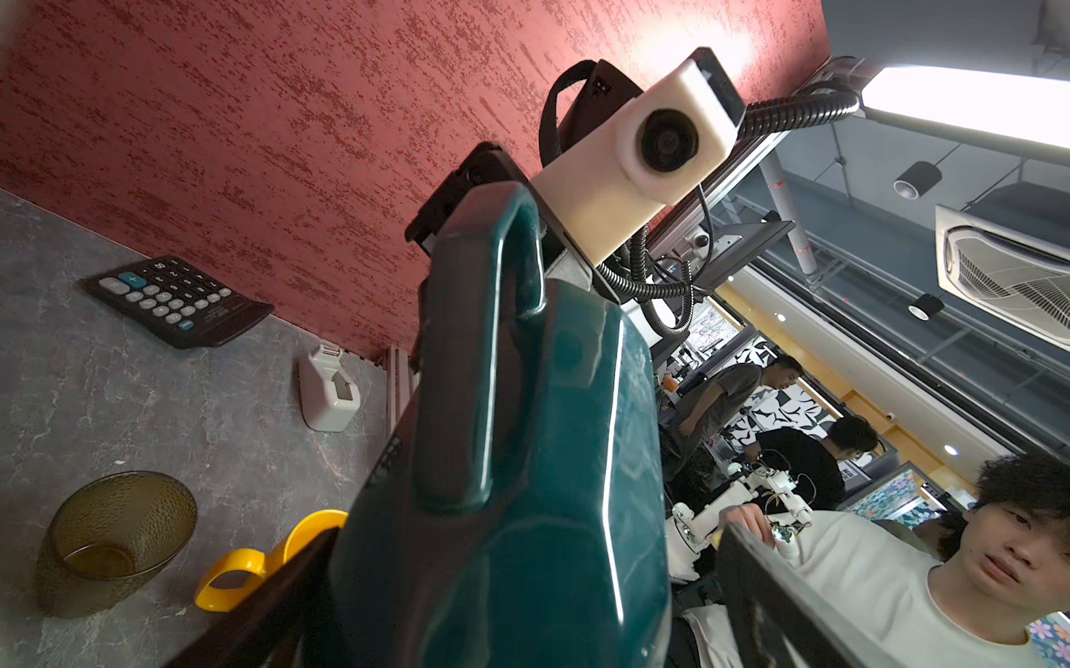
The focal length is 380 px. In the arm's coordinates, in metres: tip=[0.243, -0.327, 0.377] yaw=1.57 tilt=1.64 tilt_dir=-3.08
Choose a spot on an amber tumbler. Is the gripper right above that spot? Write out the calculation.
Amber tumbler: at (124, 522)
Spot straight below the gripper: below the picture
Offset right in the picture ≈ -0.133 m
Offset up in the picture ≈ 0.155 m
Picture right, in the arm's axes = (cos(yaw), sin(yaw)) = (cos(1.57), sin(1.57)) = (0.001, 1.000)
Picture up, in the arm's axes = (-sin(yaw), cos(yaw)) = (-1.000, 0.001)
Move = offset right × picture right + offset up × picture up = -0.133 × (0.001, 1.000) + 0.155 × (-1.000, 0.001) = (-0.155, -0.133) m
Goal = tip + move = (0.243, -0.327) + (-0.155, -0.133) = (0.088, -0.460) m
Length of the move = √((-0.155)² + (-0.133)²) = 0.204 m
Lined up (within 0.02 m)? 0.204 ≥ 0.02, so no
